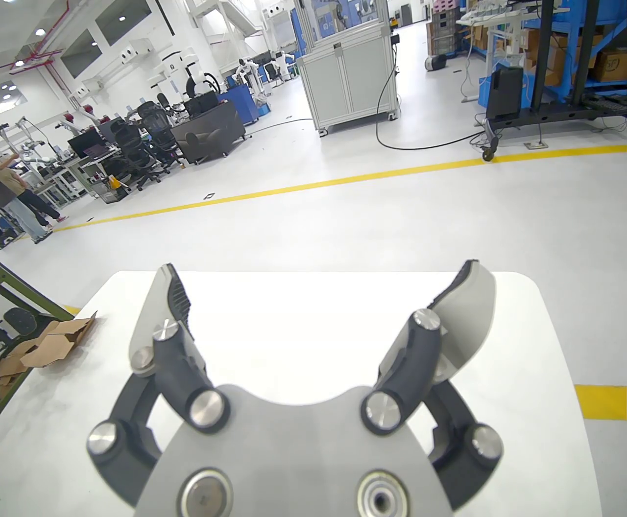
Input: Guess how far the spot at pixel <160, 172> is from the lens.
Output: 3.53 m
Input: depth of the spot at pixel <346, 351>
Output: 0.33 m
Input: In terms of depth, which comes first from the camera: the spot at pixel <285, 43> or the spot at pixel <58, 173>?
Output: The spot at pixel <58, 173>
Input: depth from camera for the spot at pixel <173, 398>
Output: 0.06 m
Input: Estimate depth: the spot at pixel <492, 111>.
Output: 1.55 m
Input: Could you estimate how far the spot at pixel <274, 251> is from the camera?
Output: 1.56 m
